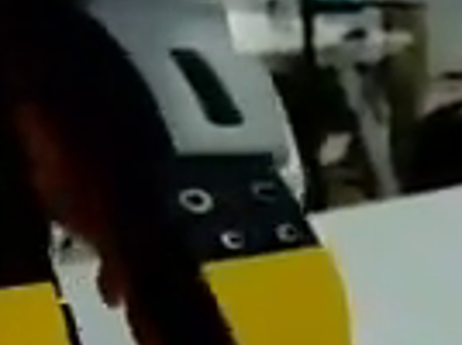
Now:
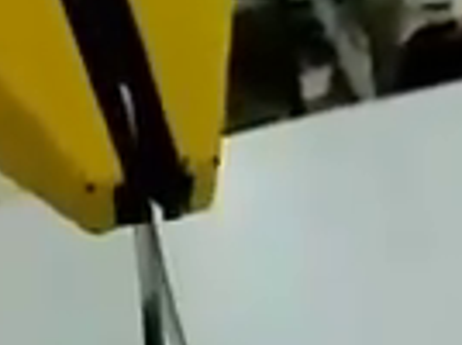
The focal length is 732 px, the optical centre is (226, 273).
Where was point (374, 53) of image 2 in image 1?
[393, 125]
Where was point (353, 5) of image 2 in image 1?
[377, 75]
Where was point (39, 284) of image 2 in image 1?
out of view
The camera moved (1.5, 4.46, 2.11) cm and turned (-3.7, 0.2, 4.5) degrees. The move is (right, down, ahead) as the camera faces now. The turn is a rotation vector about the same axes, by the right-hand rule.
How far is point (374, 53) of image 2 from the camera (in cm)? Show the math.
Same point in image 1: (393, 125)
Lens distortion: too large to triangulate
Estimated depth ≈ 256.0 cm
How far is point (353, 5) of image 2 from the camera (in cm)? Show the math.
Same point in image 1: (377, 75)
Lens distortion: too large to triangulate
Estimated depth ≈ 241.4 cm
